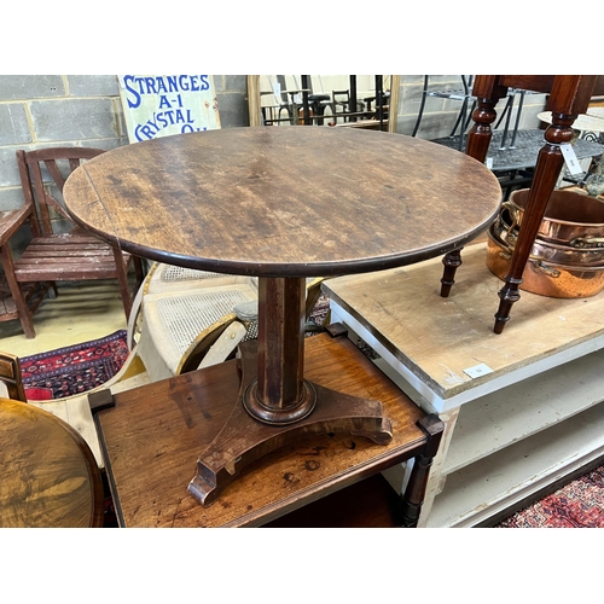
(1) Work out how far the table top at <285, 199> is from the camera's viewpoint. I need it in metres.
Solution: Around 1.42m.
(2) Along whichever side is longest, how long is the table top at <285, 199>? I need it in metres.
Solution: Around 0.89m.
